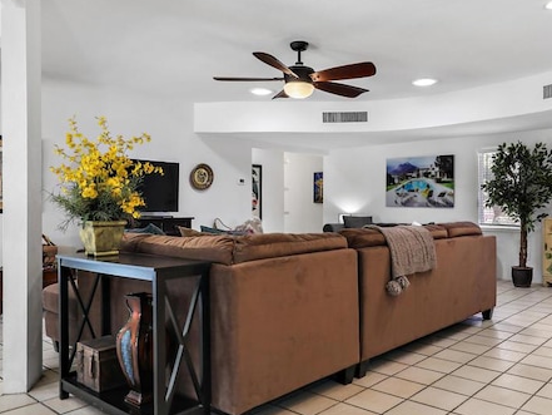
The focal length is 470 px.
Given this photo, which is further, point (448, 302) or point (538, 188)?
point (538, 188)

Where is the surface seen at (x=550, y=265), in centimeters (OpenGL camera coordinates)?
(370, -78, -608)

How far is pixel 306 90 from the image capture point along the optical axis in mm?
4291

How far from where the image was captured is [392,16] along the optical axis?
12.1ft

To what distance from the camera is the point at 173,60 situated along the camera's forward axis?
4991 mm

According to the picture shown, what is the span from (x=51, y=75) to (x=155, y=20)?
231cm

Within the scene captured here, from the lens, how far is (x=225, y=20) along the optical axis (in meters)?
3.86

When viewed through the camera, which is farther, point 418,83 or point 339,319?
point 418,83

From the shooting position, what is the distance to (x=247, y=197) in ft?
25.6

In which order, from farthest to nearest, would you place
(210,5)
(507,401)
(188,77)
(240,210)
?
1. (240,210)
2. (188,77)
3. (210,5)
4. (507,401)

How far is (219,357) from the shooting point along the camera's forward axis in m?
2.34

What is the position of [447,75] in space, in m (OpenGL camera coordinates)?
(1.98, 1.52, -5.30)

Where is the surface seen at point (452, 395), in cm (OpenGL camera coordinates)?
(104, -111, -271)

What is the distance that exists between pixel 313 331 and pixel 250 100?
4814mm

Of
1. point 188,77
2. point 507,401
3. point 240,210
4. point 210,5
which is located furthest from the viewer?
point 240,210

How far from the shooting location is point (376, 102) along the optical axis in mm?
6686

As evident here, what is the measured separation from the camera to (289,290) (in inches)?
100

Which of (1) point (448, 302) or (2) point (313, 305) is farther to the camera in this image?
(1) point (448, 302)

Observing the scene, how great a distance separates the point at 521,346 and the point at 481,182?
3.91m

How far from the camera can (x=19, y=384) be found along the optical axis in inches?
116

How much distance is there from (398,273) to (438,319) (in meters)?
0.84

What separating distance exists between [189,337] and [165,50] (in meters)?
3.15

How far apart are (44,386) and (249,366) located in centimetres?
153
